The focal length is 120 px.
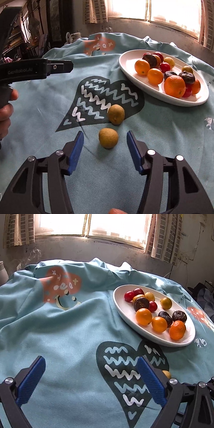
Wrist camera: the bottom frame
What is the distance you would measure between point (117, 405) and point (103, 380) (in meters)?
0.045

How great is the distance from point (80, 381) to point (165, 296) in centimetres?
38.2

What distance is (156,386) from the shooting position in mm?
75

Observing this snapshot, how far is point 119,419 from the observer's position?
4.61 inches

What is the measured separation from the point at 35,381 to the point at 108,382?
0.367 ft

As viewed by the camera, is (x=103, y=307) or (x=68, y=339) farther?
(x=103, y=307)

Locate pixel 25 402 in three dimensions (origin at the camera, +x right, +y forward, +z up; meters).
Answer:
(-0.055, 0.053, -0.058)

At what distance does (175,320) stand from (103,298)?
7.56 inches

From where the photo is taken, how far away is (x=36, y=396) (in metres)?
0.112

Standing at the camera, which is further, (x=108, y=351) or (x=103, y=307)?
(x=103, y=307)

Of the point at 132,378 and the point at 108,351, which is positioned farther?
the point at 108,351

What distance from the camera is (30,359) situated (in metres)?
0.148

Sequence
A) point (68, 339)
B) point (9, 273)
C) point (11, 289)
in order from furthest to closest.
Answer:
1. point (9, 273)
2. point (11, 289)
3. point (68, 339)

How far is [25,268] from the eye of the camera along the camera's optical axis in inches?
15.83

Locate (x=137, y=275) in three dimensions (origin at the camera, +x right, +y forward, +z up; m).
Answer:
(0.121, 0.421, 0.176)

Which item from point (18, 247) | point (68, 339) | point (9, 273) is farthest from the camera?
point (9, 273)

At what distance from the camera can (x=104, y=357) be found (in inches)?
7.27

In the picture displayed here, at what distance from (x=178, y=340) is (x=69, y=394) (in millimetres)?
255

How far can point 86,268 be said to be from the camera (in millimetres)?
342

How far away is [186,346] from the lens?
0.240 meters

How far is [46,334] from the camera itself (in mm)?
193

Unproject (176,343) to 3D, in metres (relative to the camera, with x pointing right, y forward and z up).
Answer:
(0.137, 0.199, -0.043)

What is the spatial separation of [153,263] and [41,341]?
1.186 m
